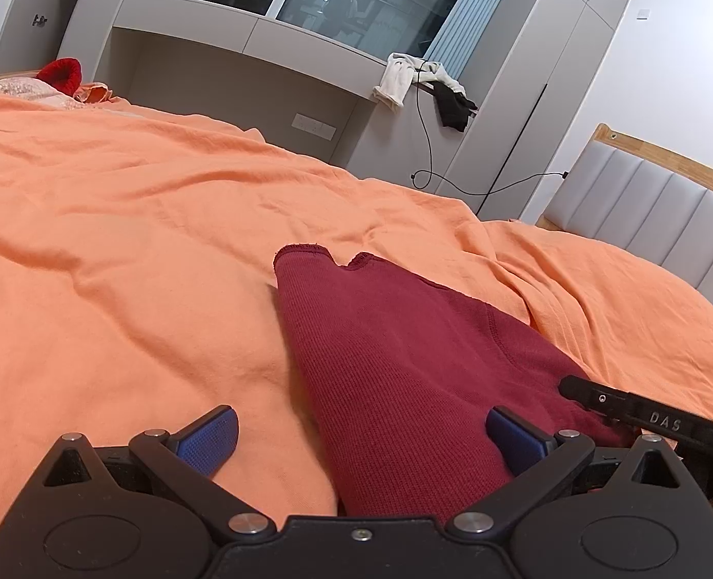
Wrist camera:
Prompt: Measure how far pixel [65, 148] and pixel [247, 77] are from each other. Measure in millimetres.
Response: Around 1924 mm, point to point.

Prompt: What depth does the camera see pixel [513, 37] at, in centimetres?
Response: I'd say 157.9 cm.

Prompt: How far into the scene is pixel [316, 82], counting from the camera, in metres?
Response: Around 1.995 m.

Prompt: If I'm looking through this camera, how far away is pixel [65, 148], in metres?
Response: That's 0.313 m.

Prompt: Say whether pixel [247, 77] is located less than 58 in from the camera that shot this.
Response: No

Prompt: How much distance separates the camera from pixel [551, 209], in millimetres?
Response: 1478 mm from the camera.

